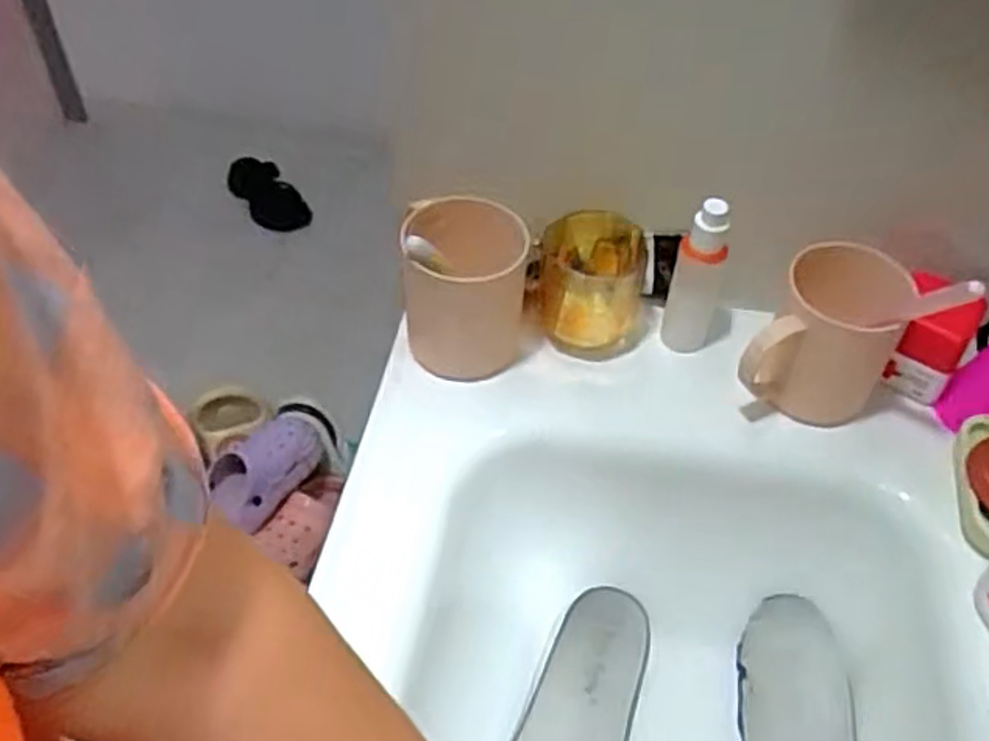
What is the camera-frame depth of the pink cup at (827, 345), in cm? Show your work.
Edges: (875, 248), (785, 416)
Actual size parallel to the image plane ≈ 13.6 cm
Apparent size = √((875 − 785)² + (416 − 248)²) = 191 px
Focal length ≈ 890 px
Depth = focal length × actual size ÷ apparent size = 890 × 13.6 ÷ 191 = 63.4 cm
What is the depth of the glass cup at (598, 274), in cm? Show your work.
Edges: (591, 209), (591, 357)
Actual size parallel to the image plane ≈ 11.7 cm
Apparent size = 357 − 209 = 148 px
Depth = focal length × actual size ÷ apparent size = 890 × 11.7 ÷ 148 = 70.4 cm
